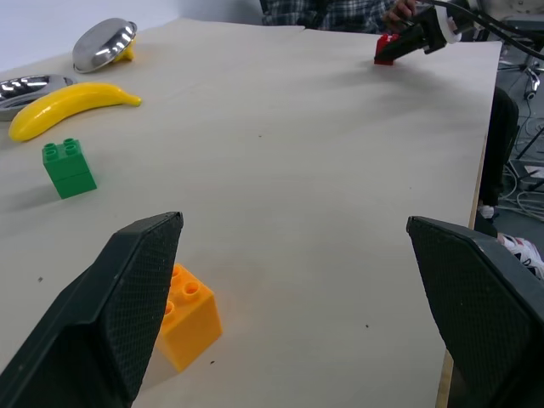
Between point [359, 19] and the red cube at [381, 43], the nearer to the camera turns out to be the red cube at [381, 43].
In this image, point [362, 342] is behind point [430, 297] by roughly 8 centimeters.
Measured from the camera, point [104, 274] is 6 centimeters away.
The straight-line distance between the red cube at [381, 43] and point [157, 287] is 56 centimeters.
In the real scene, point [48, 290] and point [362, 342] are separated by 20 centimeters, point to point.
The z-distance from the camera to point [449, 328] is 8 centimeters.
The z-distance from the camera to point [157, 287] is 8 centimeters.
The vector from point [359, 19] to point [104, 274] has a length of 104 centimeters.
